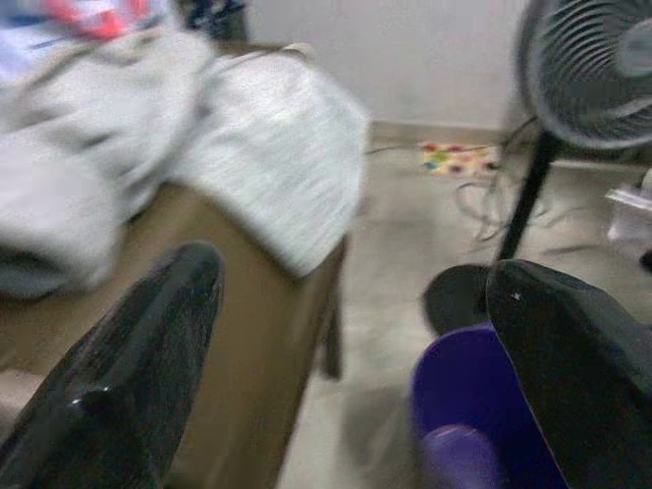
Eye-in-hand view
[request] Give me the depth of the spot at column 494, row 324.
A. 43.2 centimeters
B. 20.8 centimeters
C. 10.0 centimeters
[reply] C
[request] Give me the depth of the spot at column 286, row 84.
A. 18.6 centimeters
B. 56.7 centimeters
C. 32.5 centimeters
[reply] C
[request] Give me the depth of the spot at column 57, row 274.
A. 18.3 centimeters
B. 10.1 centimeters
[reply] A
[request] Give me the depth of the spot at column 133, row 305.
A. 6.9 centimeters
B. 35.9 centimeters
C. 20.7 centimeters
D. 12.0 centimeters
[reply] A
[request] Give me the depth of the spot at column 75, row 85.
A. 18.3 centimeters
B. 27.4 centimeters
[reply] A
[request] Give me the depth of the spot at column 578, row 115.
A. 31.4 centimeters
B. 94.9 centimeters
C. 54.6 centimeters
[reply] C
